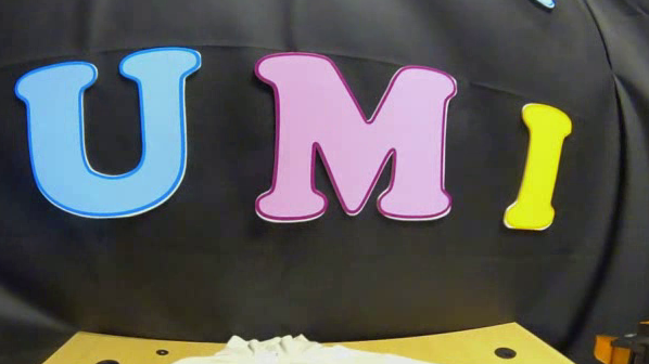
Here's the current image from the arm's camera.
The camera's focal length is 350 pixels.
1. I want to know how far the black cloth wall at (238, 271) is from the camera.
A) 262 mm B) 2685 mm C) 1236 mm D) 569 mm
D
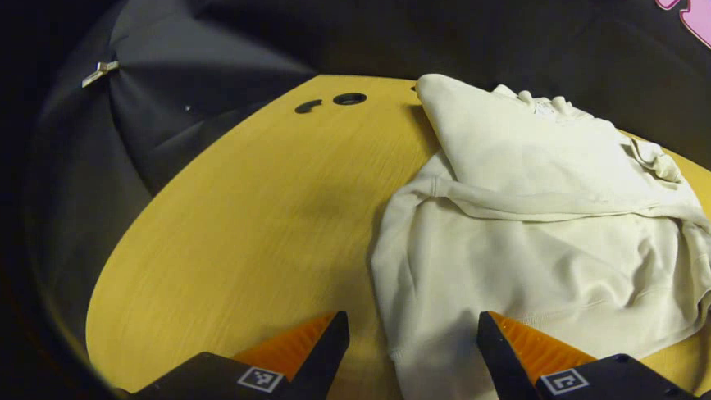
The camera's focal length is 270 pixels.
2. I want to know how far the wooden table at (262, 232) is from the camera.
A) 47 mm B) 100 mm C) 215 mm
C
